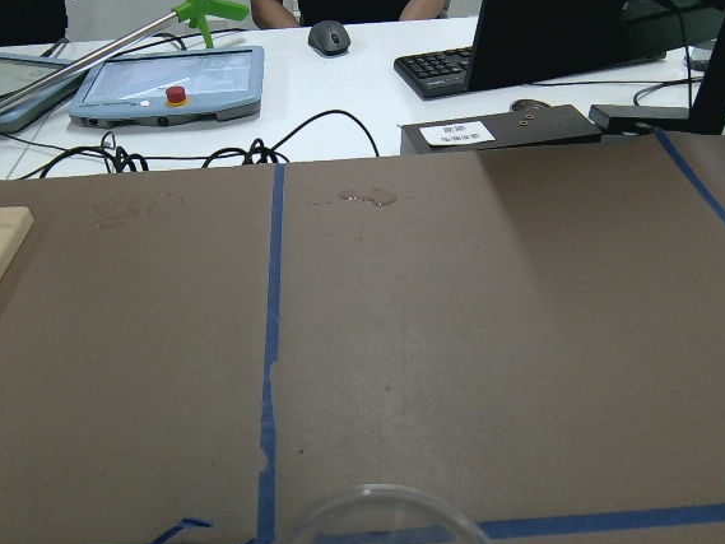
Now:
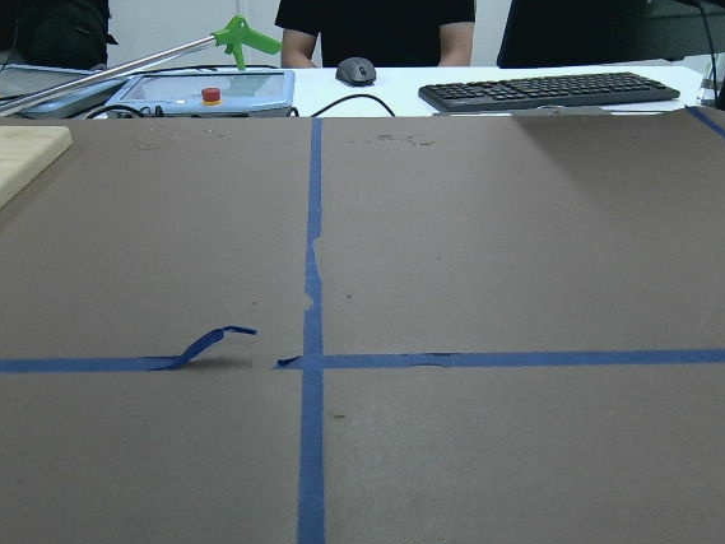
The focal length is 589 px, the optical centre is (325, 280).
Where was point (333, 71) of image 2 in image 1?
[305, 34]
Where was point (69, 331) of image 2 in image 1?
[45, 513]
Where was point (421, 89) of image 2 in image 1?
[396, 62]
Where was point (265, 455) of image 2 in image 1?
out of view
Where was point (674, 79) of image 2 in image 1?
hidden
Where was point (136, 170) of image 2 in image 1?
[99, 262]
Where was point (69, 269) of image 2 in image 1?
[41, 423]
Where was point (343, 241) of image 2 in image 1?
[298, 367]
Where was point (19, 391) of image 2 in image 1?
out of view
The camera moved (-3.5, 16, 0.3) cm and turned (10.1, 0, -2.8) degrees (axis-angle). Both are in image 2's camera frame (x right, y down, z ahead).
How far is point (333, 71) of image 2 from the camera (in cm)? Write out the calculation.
Match in image 1: (305, 34)
Lens distortion: small
Corrected for the turn = (305, 34) rotated by (-10.1, 0, 2.8) degrees = (315, 148)
Disparity in y = 148 − 71 = 77 px
Pixels from centre = 148 − 280 = -132 px
Depth = (focal length × move down − pixels from centre × move ahead) / disparity = (589 × 16 − (-132) × 0.3) / 77 = (9424 − (-39.6)) / 77 = 9463.6 / 77 = 122.9 cm
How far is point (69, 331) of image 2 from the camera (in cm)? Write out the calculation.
Match in image 1: (45, 513)
Lens distortion: small
Corrected for the turn = (45, 513) rotated by (-10.1, 0, 2.8) degrees = (5, 628)
Disparity in y = 628 − 331 = 297 px
Pixels from centre = 628 − 280 = 348 px
Depth = (focal length × move down − pixels from centre × move ahead) / disparity = (589 × 16 − 348 × 0.3) / 297 = (9424 − 104.4) / 297 = 9319.6 / 297 = 31.4 cm
